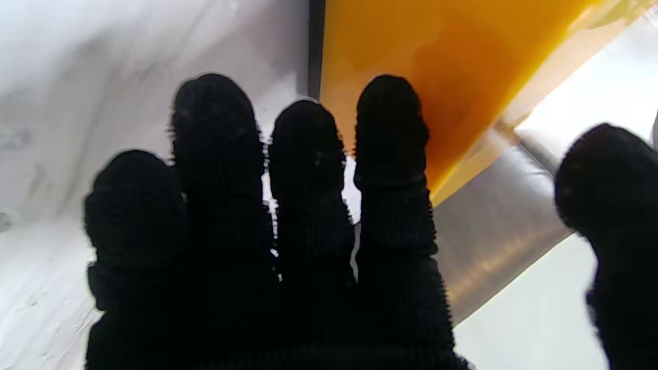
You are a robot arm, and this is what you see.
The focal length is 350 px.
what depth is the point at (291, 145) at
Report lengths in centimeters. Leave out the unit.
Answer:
9.3
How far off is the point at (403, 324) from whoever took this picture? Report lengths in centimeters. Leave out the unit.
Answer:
9.2
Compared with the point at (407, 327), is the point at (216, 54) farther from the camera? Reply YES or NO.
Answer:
YES
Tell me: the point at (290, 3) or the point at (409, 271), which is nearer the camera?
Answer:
point at (409, 271)
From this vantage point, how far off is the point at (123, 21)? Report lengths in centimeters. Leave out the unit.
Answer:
8.6
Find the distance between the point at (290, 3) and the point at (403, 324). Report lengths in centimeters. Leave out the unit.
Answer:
10.5
